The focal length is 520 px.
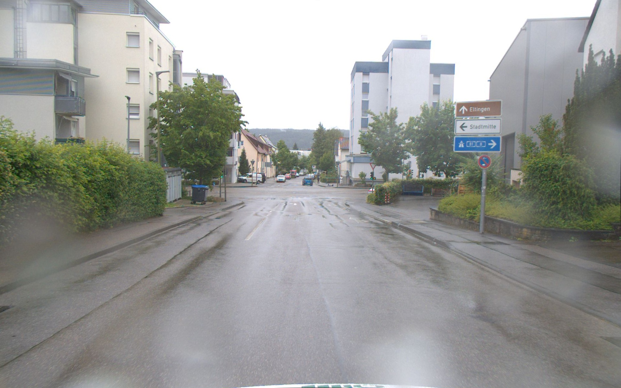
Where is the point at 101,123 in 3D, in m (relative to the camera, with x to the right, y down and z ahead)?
(-17.21, -5.17, 42.05)

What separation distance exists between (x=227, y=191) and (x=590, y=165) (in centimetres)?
3616

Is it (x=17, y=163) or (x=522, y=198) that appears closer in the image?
(x=17, y=163)

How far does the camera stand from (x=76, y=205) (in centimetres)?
1394

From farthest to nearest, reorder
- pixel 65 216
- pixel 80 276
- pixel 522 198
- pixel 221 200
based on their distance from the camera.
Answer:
pixel 221 200, pixel 522 198, pixel 65 216, pixel 80 276

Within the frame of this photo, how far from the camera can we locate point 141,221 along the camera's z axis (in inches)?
769

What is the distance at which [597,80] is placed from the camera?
1564cm

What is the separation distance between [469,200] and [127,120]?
3093 cm

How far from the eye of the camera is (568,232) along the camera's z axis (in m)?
13.9

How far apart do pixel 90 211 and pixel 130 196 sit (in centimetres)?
328

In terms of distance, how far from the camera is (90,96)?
137 ft

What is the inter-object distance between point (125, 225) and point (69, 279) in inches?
374

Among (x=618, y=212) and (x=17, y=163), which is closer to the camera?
(x=17, y=163)

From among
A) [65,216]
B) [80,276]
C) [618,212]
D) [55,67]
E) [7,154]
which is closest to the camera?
[80,276]

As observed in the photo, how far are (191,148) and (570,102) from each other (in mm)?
31817

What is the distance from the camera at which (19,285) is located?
7.68m

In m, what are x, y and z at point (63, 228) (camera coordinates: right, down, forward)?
(-6.35, 0.90, 13.16)

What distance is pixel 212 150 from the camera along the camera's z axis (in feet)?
137

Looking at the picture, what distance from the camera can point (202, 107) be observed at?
138 feet

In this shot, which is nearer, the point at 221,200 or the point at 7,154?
the point at 7,154

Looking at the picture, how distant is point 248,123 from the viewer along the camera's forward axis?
1749 inches

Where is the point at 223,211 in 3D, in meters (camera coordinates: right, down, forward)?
(-5.33, 1.15, 30.16)

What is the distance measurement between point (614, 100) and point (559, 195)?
355 centimetres
